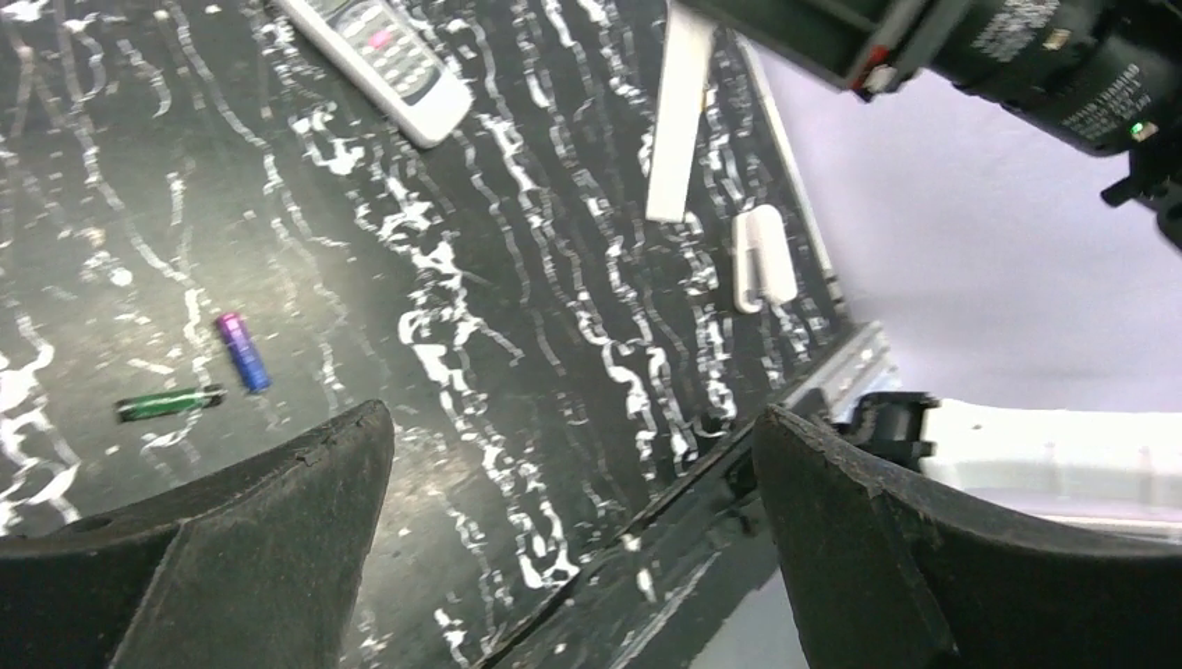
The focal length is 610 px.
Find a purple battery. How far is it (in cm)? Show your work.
Location: (243, 350)
Edges: (224, 313), (262, 391)
Span in pixels = √((262 − 224)² + (391 − 313)²) = 87 px
True span ≈ 4.4 cm
Depth = focal length × true span ÷ span in pixels = 610 × 4.4 ÷ 87 = 30.9 cm
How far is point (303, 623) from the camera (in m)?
0.103
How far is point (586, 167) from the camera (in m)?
0.503
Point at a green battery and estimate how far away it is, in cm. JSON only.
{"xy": [169, 404], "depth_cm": 28.6}
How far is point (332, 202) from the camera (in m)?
0.360
